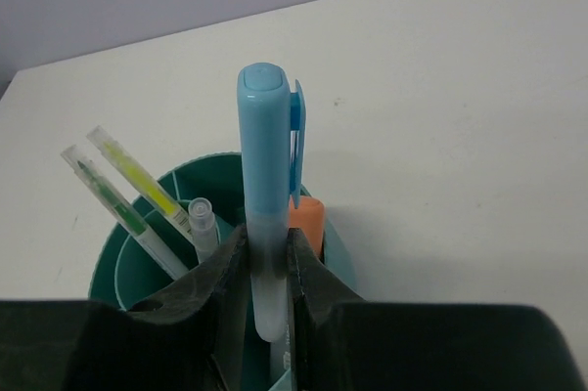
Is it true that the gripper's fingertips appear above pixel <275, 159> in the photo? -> No.
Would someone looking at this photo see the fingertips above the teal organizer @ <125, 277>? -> Yes.
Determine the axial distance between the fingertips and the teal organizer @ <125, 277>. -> 0.009 m forward.
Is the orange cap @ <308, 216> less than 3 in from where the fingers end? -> Yes
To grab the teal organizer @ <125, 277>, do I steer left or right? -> From what I can see, left.
